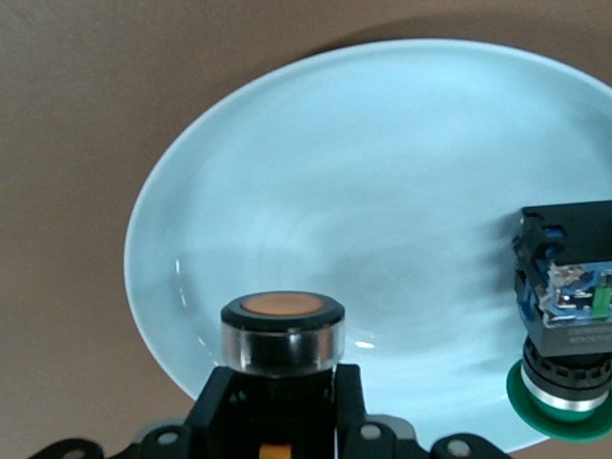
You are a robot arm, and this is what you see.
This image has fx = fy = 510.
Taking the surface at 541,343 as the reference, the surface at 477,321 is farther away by 1.4 in.
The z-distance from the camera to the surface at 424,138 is 5.8 in.
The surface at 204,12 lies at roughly 5.2 in from the camera.
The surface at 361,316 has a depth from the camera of 7.6 in.
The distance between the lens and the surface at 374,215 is 6.5 in.
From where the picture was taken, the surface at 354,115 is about 5.7 in away.
